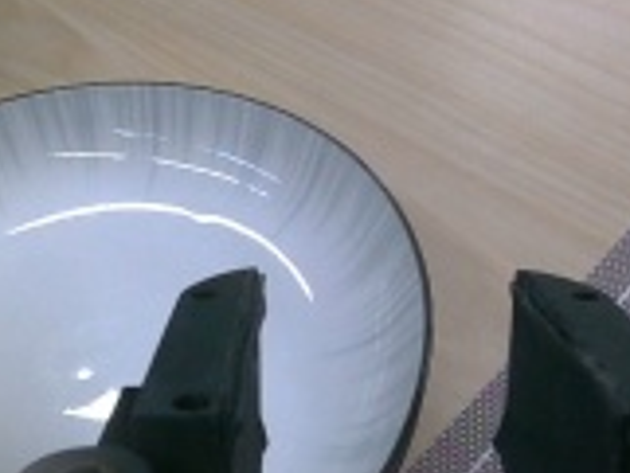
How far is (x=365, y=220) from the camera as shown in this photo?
22.2cm

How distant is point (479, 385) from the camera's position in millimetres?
225

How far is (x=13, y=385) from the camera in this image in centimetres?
22.1

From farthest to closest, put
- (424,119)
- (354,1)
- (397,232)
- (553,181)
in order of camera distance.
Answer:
(354,1)
(424,119)
(553,181)
(397,232)

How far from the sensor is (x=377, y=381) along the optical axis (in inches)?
7.57

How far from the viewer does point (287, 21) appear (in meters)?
0.353

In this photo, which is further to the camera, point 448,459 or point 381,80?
point 381,80

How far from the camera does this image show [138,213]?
0.842 ft

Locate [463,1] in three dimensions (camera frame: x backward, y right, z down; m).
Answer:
(-0.355, 0.061, -0.096)

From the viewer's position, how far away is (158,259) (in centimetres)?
24.5

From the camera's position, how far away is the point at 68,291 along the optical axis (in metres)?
0.241

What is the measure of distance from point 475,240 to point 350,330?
69mm

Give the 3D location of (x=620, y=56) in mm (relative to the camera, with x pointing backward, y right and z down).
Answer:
(-323, 115, -67)

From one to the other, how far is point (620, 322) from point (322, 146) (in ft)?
0.510

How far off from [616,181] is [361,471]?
0.496ft

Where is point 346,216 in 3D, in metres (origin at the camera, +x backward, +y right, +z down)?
(-0.228, 0.008, -0.005)

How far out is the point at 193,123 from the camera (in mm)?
258

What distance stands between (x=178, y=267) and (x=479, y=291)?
0.087m

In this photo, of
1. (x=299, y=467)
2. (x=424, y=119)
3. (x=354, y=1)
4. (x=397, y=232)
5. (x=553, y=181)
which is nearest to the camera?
(x=299, y=467)

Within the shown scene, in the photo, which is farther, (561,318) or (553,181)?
(553,181)

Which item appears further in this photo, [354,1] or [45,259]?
[354,1]

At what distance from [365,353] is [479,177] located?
0.101m

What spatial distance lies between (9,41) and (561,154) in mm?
227
